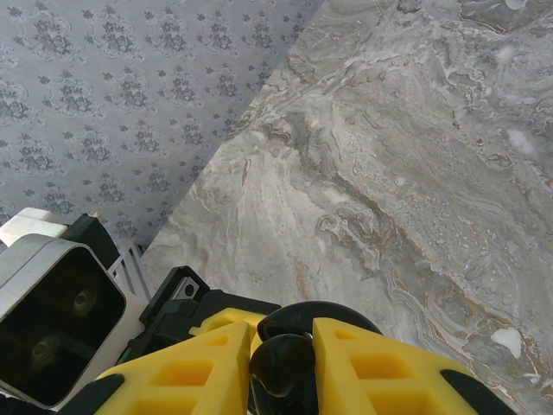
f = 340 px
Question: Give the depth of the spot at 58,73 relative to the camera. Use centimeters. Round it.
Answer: about 50cm

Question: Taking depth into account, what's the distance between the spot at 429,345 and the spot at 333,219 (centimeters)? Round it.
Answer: about 17cm

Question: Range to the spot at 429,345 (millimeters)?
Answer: about 293mm

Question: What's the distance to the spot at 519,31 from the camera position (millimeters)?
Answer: about 356mm

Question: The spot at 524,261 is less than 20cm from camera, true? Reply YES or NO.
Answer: NO

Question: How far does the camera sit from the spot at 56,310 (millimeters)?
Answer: about 106mm

